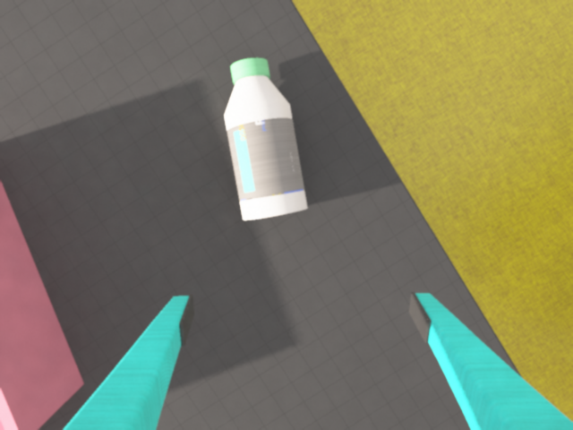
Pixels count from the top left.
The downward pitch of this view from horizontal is 86 deg.
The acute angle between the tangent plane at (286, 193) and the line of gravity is 63 deg.
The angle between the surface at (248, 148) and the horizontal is 24 deg.
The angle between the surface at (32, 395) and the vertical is 0 deg.
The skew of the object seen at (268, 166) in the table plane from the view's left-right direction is 80 deg.
